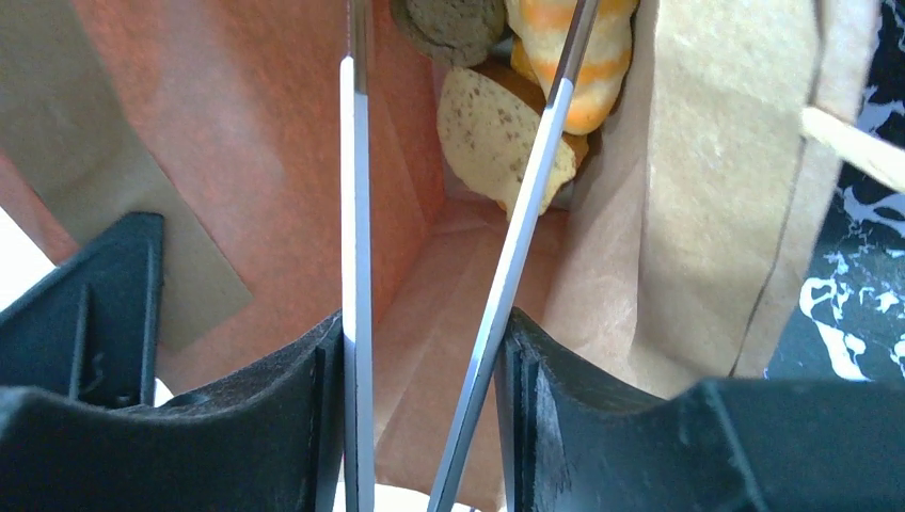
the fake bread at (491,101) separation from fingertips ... 15.1 cm
